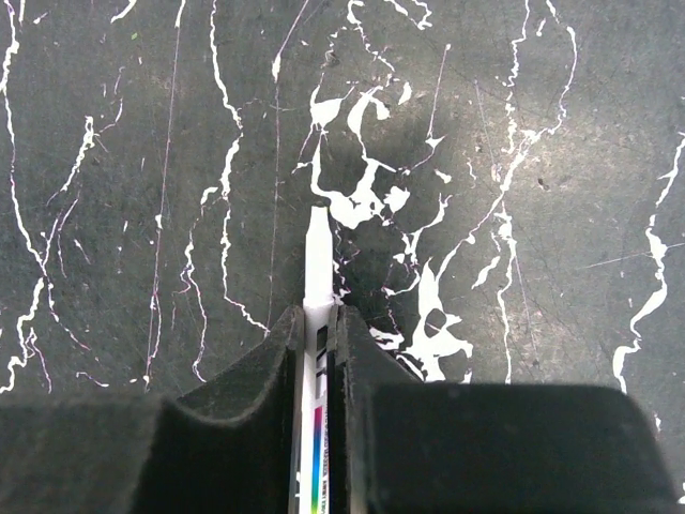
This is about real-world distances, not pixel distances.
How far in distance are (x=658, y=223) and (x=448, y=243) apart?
0.197ft

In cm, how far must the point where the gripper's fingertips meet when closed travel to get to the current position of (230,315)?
3.2

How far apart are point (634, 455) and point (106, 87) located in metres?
0.165

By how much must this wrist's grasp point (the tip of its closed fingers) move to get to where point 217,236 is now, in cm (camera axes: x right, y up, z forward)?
(-3.4, 2.6, 0.4)

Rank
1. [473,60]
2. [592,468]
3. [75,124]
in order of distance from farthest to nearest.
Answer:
[75,124] → [473,60] → [592,468]

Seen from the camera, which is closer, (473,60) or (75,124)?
(473,60)

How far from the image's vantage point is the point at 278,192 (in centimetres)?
14.7

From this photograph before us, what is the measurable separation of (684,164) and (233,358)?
151 millimetres

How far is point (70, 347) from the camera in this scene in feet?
0.558

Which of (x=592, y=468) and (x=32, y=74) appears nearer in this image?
(x=592, y=468)

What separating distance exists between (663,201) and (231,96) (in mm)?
131

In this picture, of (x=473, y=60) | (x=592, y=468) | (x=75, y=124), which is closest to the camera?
(x=592, y=468)

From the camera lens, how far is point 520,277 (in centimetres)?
14.1

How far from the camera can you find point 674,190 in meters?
0.130

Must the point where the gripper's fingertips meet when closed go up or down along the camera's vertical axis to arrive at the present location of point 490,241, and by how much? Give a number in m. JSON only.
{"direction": "up", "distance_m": 0.023}

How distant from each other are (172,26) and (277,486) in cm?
13.3

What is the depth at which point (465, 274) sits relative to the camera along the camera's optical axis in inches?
5.66

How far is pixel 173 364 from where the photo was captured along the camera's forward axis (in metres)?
0.165

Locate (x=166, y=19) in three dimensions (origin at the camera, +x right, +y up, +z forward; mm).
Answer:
(-53, 72, 141)

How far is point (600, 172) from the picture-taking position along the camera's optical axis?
132 mm

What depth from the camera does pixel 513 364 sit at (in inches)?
5.81

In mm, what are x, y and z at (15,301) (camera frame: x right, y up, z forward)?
(-120, -16, 169)

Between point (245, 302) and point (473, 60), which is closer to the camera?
point (473, 60)

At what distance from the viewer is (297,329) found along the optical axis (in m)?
0.118

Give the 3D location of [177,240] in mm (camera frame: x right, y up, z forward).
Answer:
(-55, 5, 155)

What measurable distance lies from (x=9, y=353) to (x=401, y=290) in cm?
15.0

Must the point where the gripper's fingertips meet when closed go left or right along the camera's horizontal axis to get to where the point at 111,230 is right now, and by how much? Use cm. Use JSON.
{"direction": "left", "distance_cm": 7.1}
